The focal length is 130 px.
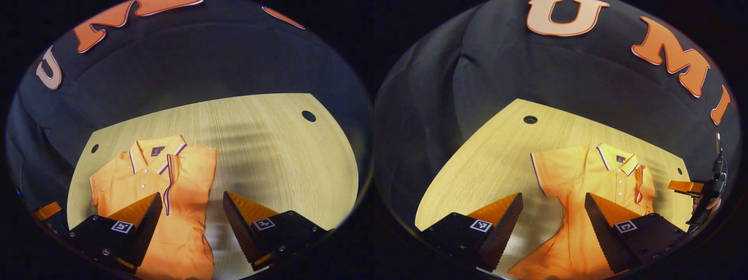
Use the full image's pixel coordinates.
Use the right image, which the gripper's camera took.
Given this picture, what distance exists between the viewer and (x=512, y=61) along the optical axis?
15.96 inches

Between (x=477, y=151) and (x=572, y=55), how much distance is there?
49.3 centimetres

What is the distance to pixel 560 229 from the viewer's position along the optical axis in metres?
0.206

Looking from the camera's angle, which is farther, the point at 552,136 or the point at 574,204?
the point at 552,136

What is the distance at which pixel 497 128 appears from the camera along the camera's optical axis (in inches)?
15.27

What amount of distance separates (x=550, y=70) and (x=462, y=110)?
1.547ft

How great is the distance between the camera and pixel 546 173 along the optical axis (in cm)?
31.1

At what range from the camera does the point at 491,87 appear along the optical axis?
462 millimetres

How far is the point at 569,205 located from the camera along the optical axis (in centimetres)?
25.2

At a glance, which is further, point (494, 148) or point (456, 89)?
point (456, 89)

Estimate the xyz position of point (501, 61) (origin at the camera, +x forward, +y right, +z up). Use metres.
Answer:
(0.387, -0.247, 0.386)

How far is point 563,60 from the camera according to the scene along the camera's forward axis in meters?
0.384

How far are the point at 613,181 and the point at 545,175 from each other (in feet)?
0.662

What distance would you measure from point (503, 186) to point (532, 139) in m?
0.191

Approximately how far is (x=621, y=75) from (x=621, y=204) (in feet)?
1.590

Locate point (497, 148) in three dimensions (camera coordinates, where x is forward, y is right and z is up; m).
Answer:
(0.328, -0.183, -0.028)

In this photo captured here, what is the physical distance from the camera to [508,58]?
15.17 inches

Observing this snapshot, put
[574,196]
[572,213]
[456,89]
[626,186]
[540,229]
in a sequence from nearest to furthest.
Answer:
[540,229] → [572,213] → [574,196] → [626,186] → [456,89]

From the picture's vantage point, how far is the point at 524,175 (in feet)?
0.955

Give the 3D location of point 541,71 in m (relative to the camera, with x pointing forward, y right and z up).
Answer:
(0.439, -0.076, 0.321)

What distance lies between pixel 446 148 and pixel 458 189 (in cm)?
43.0

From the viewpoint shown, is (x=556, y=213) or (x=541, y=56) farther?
(x=541, y=56)

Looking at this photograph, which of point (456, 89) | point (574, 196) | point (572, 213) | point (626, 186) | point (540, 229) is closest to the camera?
point (540, 229)
